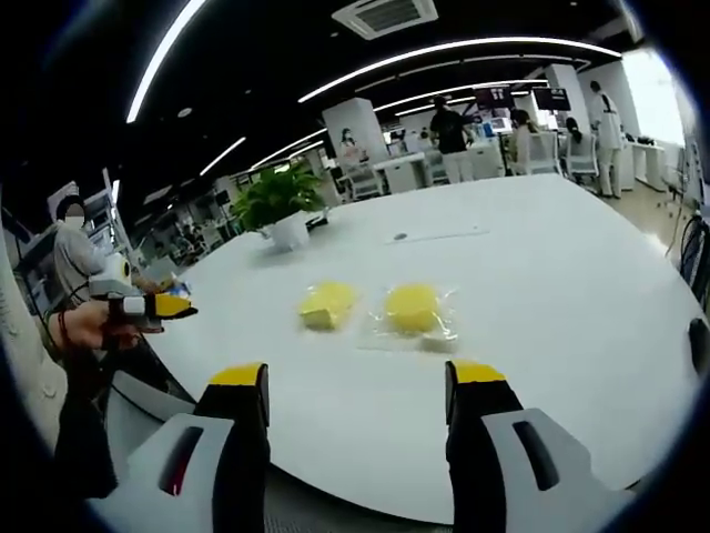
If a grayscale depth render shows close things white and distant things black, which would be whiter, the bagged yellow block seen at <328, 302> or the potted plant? the bagged yellow block
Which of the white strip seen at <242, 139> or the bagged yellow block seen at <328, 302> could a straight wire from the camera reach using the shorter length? the bagged yellow block
